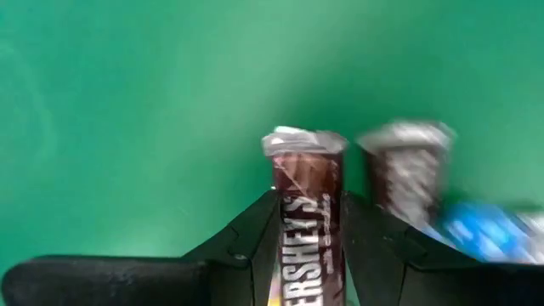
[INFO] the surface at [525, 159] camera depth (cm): 10.5
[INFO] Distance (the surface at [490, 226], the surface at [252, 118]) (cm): 9.3
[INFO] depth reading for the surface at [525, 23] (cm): 9.8
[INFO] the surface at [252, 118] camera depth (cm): 11.0
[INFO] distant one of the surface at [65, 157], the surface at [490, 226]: surface at [65, 157]
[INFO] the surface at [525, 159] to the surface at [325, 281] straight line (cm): 9.0
